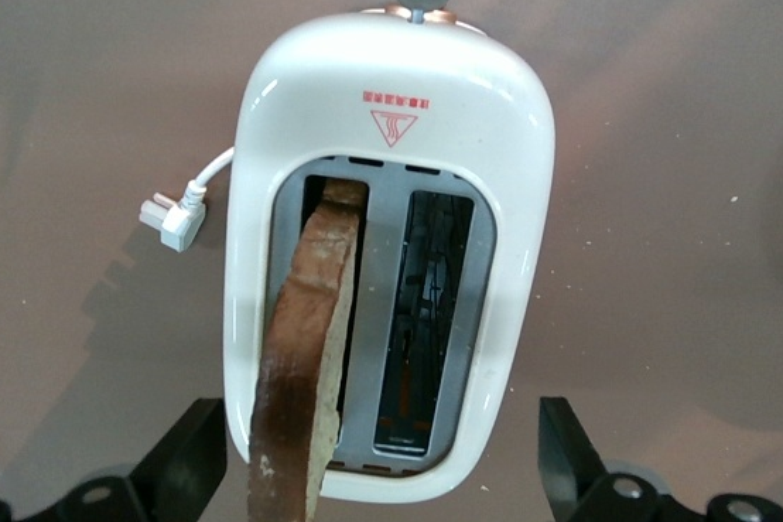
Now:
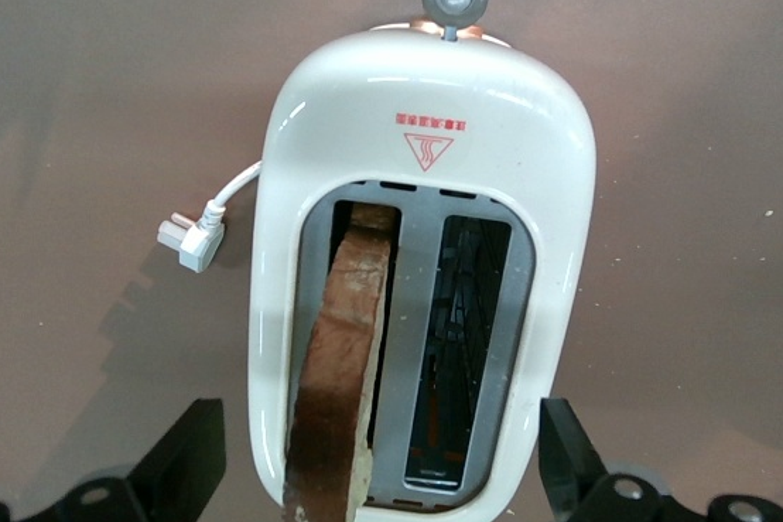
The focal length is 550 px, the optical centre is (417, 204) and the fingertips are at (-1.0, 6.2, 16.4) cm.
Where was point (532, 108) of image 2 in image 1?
[492, 88]
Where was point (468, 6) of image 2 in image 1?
out of view
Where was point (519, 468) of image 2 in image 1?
[483, 435]
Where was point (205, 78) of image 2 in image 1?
[186, 61]
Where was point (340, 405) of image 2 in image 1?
[303, 361]
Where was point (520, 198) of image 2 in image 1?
[482, 174]
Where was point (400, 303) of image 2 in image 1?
[368, 275]
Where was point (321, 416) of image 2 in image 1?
[285, 370]
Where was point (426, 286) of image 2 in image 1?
[392, 258]
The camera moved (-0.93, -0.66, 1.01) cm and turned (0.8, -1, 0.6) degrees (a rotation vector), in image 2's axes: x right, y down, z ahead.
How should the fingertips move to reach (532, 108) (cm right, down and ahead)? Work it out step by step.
In image 1: (492, 88)
Lens distortion: small
Corrected for the turn = (492, 88) rotated by (-0.8, 1, -0.6) degrees = (500, 95)
Shift in x = 500 - 532 = -32 px
Pixels from centre = 500 - 417 = 83 px
Depth = (focal length × move right - pixels from centre × move ahead) / shift = (550 × (-0.93) - 83 × 1.01) / (-32) = (-511.5 - 83.83) / (-32) = -595.33 / (-32) = 18.6 cm
Right of the camera = (x - centre x) × depth / focal length = (532 - 417) × 18.6 / 550 = 3.9 cm
Down from the camera = (y - centre y) × depth / focal length = (108 - 204) × 18.6 / 550 = -3.2 cm
Offset = (right, down, depth) - fingertips = (3.9, -3.2, 18.6) - (-1.0, 6.2, 16.4) = (4.9, -9.4, 2.2) cm
Would the fingertips close on that exact spot? no
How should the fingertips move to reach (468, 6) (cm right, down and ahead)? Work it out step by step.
In image 1: out of view, so can't triangulate
Depth by eye ≈ 19.6 cm
Right of the camera = (x - centre x) × depth / focal length = (468 - 417) × 19.6 / 550 = 1.8 cm
Down from the camera = (y - centre y) × depth / focal length = (6 - 204) × 19.6 / 550 = -7.1 cm
Offset = (right, down, depth) - fingertips = (1.8, -7.1, 19.6) - (-1.0, 6.2, 16.4) = (2.8, -13.3, 3.2) cm
Would the fingertips close on that exact spot? no
